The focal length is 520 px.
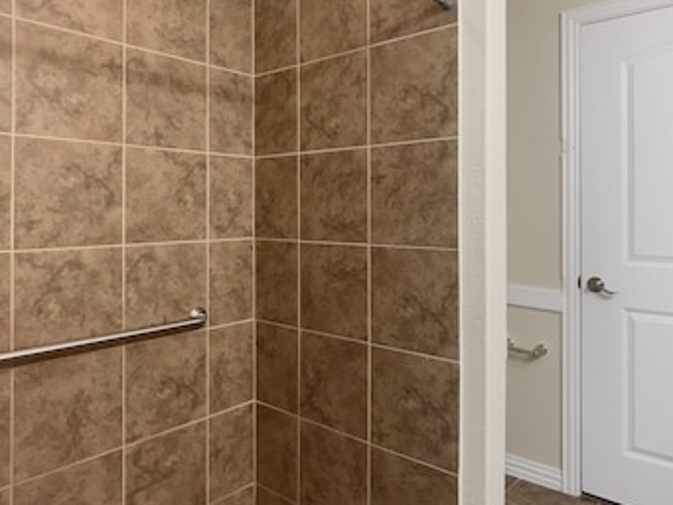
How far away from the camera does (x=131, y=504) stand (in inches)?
65.2

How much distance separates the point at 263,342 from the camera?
1962 millimetres

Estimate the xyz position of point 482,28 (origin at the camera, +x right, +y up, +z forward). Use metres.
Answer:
(0.39, 0.60, 1.34)

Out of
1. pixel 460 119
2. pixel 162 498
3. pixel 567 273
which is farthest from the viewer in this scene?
pixel 567 273

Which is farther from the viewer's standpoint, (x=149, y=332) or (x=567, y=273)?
(x=567, y=273)

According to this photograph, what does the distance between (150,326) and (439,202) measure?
0.97 metres

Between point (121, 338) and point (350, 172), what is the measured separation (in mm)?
857

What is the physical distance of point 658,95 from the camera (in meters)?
1.86

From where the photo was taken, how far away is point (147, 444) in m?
1.68

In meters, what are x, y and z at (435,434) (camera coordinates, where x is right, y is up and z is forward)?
(0.28, -0.51, 1.50)

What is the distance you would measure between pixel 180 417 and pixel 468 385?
0.96 metres

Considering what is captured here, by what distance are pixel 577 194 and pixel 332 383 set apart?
123 centimetres

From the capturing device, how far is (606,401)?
207cm

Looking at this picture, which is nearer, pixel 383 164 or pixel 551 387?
pixel 383 164

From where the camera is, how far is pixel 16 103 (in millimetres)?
1356

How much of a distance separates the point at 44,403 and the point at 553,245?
1.90 metres

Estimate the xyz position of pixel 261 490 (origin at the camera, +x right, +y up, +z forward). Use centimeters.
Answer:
(-28, -89, 201)

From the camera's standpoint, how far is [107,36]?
152 centimetres

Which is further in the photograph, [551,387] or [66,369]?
[551,387]

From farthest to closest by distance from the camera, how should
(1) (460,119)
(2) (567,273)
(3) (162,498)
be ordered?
(2) (567,273) → (3) (162,498) → (1) (460,119)

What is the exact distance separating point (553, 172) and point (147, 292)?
1.64 m

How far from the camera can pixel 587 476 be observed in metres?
2.13

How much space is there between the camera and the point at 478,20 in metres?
1.35
